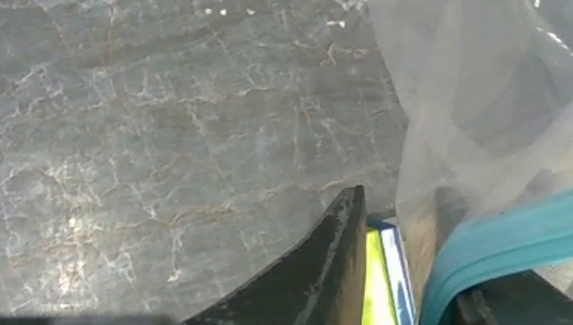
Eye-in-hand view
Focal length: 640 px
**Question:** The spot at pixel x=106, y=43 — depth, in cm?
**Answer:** about 33 centimetres

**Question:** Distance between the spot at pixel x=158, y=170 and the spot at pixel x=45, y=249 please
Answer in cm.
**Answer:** about 6 centimetres

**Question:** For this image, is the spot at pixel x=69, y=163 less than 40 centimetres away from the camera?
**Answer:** yes

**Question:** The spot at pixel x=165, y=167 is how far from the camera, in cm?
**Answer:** about 33 centimetres

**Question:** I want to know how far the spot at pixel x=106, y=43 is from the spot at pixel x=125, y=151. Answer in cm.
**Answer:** about 5 centimetres

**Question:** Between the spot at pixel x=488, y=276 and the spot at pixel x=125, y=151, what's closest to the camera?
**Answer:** the spot at pixel x=488, y=276

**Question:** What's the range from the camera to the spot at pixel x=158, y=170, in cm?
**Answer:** about 33 centimetres

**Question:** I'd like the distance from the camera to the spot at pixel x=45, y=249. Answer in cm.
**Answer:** about 32 centimetres

